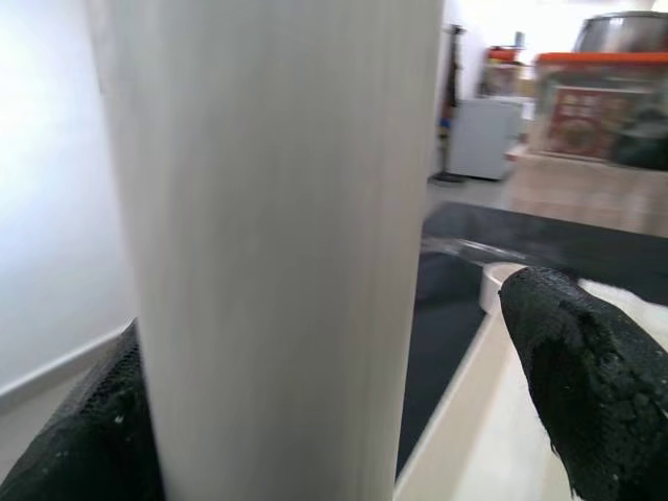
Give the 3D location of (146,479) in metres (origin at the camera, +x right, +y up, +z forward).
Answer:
(-0.028, -0.035, 0.062)

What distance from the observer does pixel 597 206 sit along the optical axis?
0.961 m

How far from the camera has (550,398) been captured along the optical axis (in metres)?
0.071

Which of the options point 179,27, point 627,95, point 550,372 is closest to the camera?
point 179,27

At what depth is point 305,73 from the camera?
44 millimetres

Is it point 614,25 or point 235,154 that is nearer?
point 235,154

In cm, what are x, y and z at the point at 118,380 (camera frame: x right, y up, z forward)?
(-3.3, -2.0, 6.4)

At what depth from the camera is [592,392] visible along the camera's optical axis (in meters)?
0.062

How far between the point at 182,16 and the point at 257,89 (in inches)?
0.41

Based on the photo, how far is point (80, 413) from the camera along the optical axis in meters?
0.060

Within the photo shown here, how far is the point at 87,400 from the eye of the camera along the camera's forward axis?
0.202ft

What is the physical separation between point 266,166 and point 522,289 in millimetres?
63

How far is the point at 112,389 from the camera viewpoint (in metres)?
0.062

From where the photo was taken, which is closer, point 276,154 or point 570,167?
point 276,154

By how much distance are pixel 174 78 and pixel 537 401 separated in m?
0.077

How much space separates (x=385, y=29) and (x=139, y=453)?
0.215ft

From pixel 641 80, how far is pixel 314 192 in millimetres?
1156

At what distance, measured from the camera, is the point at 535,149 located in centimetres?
101.9

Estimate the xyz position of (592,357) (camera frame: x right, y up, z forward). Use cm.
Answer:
(3.8, -1.7, 6.3)

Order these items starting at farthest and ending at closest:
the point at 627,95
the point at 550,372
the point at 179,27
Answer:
1. the point at 627,95
2. the point at 550,372
3. the point at 179,27

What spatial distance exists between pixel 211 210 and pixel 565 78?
1117 mm

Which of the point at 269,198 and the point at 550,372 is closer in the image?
the point at 269,198

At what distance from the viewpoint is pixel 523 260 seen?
0.506m
